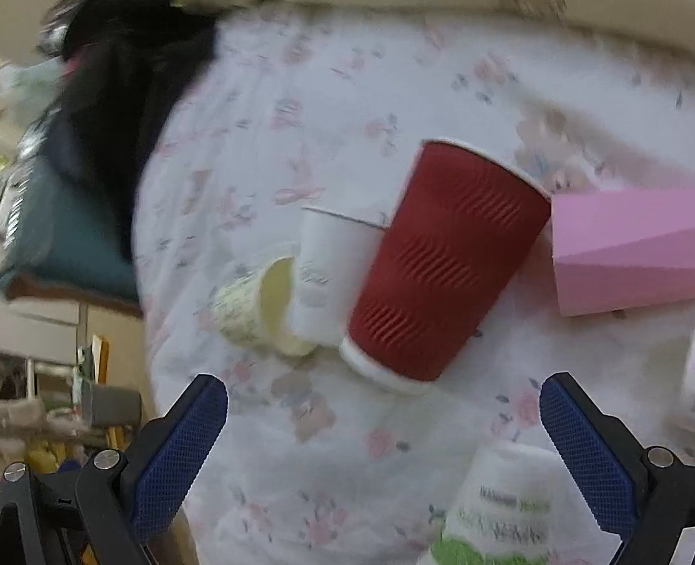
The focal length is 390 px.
What is the depth value of the bed seen at (337, 103)?
[A] 48 cm [B] 33 cm
[B] 33 cm
Now determine: the spot at (79, 96) or the spot at (420, 216), which is farther from the camera?
[A] the spot at (79, 96) [B] the spot at (420, 216)
[A] the spot at (79, 96)
How far is the spot at (79, 96) located from the bed seen at (337, 103)?
[A] 28 cm [B] 48 cm
[B] 48 cm
The spot at (172, 557) or the spot at (346, 252), farther from camera?
[A] the spot at (346, 252) [B] the spot at (172, 557)
[B] the spot at (172, 557)
How much distance separates the camera from the spot at (93, 181)?
[A] 26 cm [B] 45 cm
[B] 45 cm
